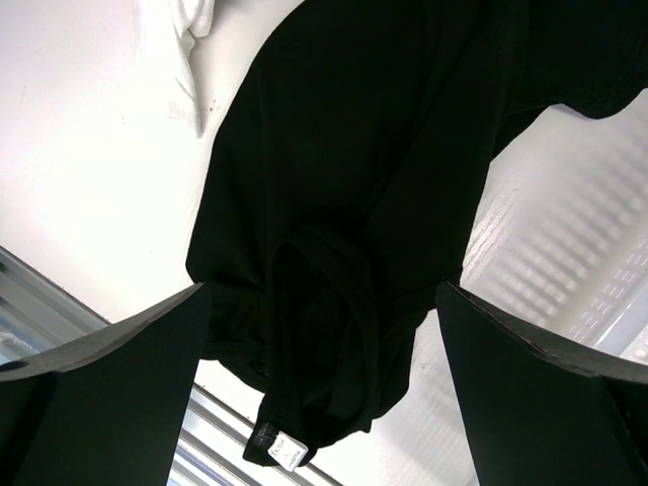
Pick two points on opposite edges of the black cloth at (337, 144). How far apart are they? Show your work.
Real size ≈ 18.7 cm
Edge pixels: (247, 74), (465, 245)
Apparent size = √((465 - 247)² + (245 - 74)²) = 277 px
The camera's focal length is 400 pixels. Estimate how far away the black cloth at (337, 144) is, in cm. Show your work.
Depth = focal length × real size / apparent size = 400 × 18.7 / 277 = 27.0 cm
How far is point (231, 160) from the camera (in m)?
0.284
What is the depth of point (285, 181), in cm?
26.7
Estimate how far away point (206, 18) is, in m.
0.260
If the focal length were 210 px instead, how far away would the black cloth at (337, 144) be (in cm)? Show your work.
Depth = focal length × real size / apparent size = 210 × 18.7 / 277 = 14.2 cm
